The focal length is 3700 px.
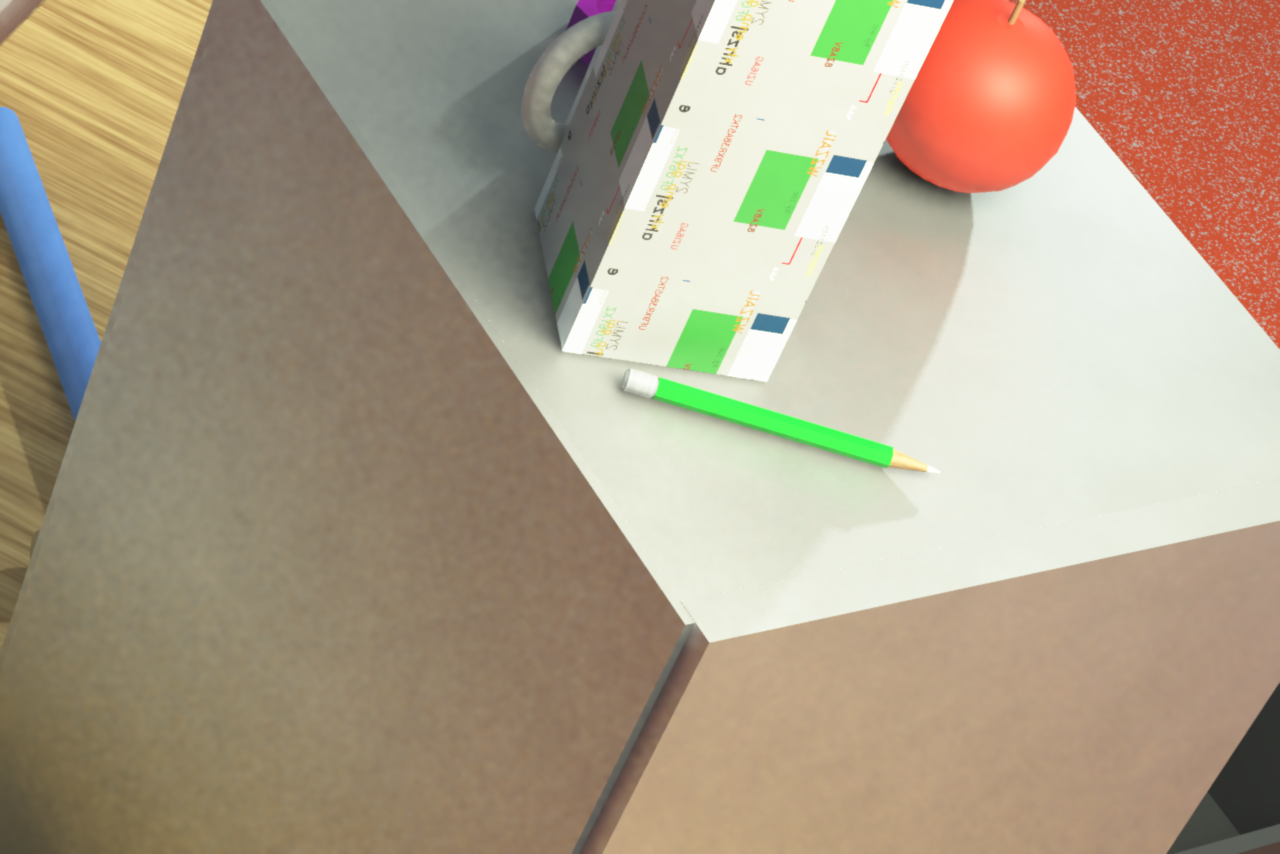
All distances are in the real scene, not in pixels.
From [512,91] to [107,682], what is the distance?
319 mm

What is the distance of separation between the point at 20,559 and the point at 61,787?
0.805ft

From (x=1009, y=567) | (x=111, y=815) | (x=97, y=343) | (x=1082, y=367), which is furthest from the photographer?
(x=97, y=343)

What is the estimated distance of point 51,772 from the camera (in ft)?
4.987

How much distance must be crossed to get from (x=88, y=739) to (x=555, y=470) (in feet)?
1.238

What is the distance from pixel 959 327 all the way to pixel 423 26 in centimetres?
21.8

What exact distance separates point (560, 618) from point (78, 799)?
380mm

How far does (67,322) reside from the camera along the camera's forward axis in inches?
72.06

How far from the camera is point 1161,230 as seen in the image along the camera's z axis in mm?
1379

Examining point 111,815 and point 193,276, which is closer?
point 193,276

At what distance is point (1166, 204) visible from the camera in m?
3.401

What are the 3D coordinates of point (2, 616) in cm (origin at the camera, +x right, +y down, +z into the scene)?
(-29.4, 8.7, 170.8)

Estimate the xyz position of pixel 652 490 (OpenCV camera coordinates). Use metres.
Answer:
(0.004, 0.020, 1.177)

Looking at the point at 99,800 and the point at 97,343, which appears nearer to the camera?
the point at 99,800

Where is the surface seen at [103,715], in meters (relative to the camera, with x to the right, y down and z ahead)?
(-0.214, 0.115, 1.474)

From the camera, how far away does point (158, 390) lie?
139.7cm

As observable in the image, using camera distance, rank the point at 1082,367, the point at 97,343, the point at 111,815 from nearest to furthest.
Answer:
1. the point at 1082,367
2. the point at 111,815
3. the point at 97,343

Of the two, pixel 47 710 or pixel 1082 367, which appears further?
pixel 47 710

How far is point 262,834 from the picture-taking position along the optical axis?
54.29 inches

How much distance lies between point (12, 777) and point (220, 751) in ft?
0.618

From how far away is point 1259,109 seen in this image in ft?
11.724

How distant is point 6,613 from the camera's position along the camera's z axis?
5.612 ft

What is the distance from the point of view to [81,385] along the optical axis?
5.920 feet
